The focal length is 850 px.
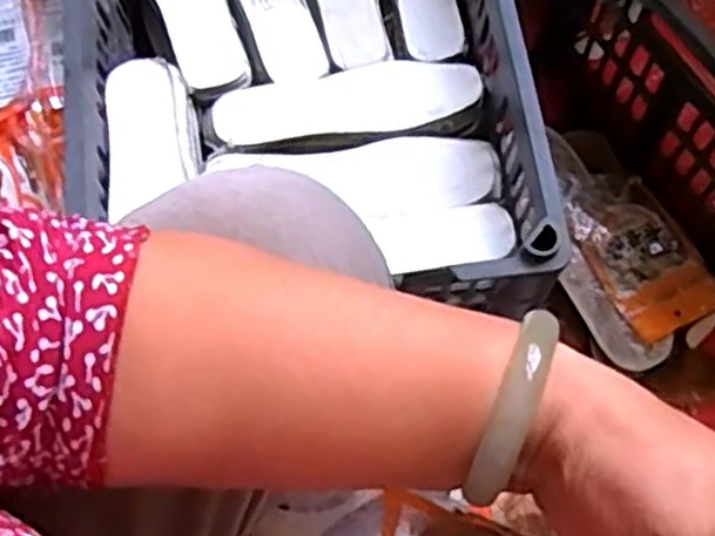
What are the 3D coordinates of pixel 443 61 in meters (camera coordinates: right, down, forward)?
(0.076, -0.182, 0.739)

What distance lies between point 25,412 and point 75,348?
0.087 ft

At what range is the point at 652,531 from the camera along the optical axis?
0.257m

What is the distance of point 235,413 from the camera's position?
299 mm

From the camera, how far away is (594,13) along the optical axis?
2.663 feet

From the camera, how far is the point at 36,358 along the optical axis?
0.289 meters

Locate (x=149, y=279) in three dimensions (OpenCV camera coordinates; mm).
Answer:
(-75, 4, 310)

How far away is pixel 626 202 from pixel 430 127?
0.248m

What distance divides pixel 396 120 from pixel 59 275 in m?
0.447

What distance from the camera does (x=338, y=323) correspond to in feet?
0.985

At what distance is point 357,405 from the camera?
0.295 m

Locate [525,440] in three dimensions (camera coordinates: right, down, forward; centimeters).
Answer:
(5.8, 5.9, 29.3)

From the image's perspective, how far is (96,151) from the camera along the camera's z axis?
647mm

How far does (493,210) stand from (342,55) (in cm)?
20.4

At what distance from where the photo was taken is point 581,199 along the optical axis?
83.2 cm

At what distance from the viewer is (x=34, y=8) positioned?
95.1 centimetres
